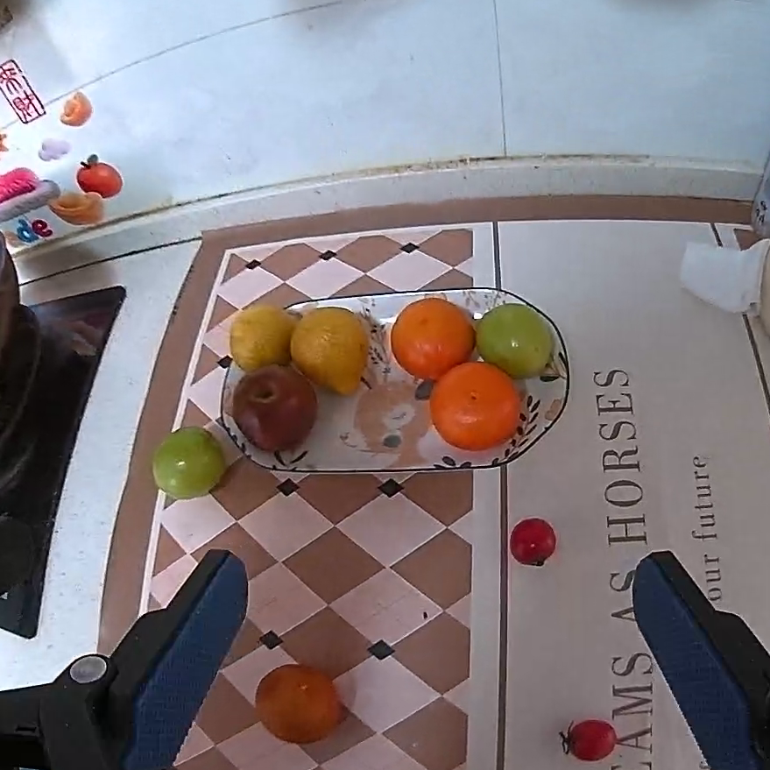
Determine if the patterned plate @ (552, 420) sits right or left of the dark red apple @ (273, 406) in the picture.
Right.
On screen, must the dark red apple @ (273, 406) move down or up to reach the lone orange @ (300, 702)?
Down.
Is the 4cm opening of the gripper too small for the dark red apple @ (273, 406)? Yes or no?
Yes.
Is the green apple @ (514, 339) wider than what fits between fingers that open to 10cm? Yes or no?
No.
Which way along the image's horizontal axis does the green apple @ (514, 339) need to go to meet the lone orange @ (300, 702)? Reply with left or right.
Left.
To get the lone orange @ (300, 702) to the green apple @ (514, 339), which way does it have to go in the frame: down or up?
Up.
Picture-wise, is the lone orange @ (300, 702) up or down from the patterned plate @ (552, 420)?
Down.
